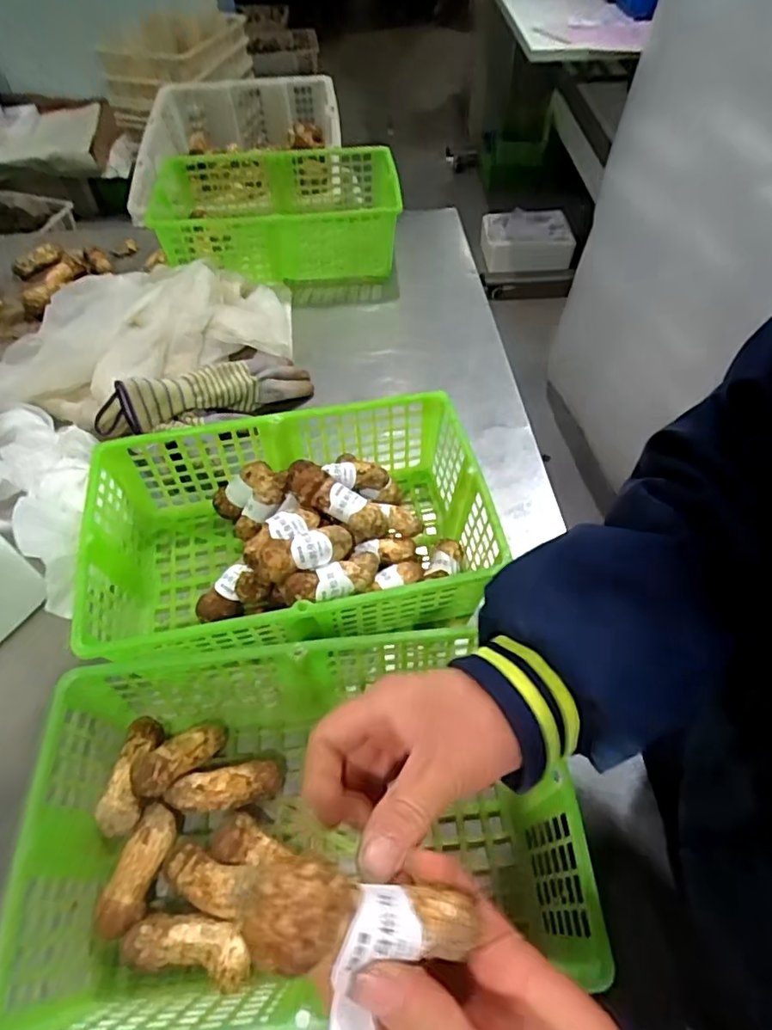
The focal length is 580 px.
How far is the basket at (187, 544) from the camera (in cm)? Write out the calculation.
Opposite edges: (76, 558), (495, 506)
Actual size ≈ 39.0 cm
Size in the image = √((495 − 76)² + (558 − 506)²) = 422 px
Depth = focal length × actual size ÷ size in the image = 580 × 39.0 ÷ 422 = 53.6 cm
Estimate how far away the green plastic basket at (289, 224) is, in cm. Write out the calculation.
Opposite edges: (146, 220), (401, 211)
Actual size ≈ 36.8 cm
Size in the image = √((401 − 146)² + (220 − 211)²) = 255 px
Depth = focal length × actual size ÷ size in the image = 580 × 36.8 ÷ 255 = 83.7 cm
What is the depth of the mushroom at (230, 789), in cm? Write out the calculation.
Opposite edges: (163, 800), (285, 774)
Actual size ≈ 9.6 cm
Size in the image = √((285 − 163)² + (800 − 774)²) = 125 px
Depth = focal length × actual size ÷ size in the image = 580 × 9.6 ÷ 125 = 44.5 cm
